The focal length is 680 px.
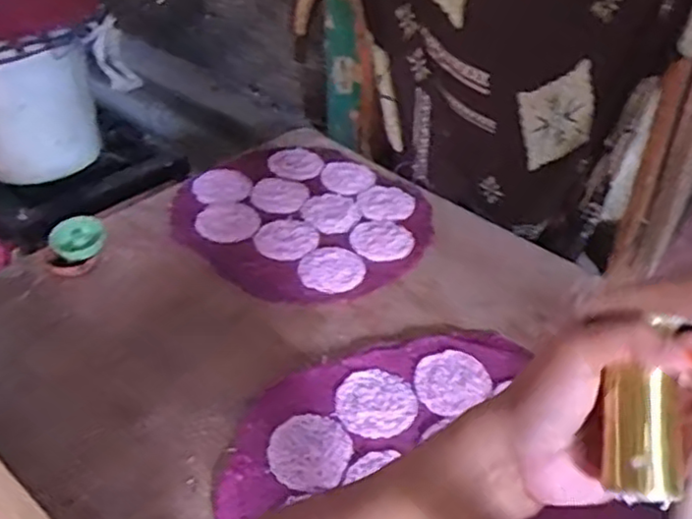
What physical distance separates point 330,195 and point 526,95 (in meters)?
0.309

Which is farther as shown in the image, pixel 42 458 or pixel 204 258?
pixel 204 258

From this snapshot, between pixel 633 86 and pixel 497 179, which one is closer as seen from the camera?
pixel 633 86

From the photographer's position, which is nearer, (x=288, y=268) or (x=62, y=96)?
(x=288, y=268)

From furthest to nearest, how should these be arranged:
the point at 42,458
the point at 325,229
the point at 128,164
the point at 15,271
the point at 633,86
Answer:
the point at 128,164, the point at 325,229, the point at 15,271, the point at 633,86, the point at 42,458

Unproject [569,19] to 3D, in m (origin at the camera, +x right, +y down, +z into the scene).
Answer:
(0.262, -0.281, 0.788)

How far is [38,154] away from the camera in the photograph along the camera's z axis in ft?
3.694

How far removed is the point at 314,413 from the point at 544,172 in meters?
0.461

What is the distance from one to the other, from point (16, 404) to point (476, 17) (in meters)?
0.699

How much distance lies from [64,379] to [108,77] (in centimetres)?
53.8

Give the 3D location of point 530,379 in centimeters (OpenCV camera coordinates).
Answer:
(8.8, 5.7, 32.4)

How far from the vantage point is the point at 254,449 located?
0.673m

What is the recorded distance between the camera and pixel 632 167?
845 millimetres

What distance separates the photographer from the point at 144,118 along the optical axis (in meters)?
1.477

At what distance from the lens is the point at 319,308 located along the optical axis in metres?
0.837

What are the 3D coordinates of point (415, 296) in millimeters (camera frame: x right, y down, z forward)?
(87, 46, 850)

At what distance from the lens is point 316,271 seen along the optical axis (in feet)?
2.868

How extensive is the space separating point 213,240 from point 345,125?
42.2 centimetres

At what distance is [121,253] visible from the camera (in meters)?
0.901

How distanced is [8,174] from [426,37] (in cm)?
72.2

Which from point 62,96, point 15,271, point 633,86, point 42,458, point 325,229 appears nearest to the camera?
point 42,458

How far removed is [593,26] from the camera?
0.772 metres

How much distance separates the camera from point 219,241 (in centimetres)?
92.6
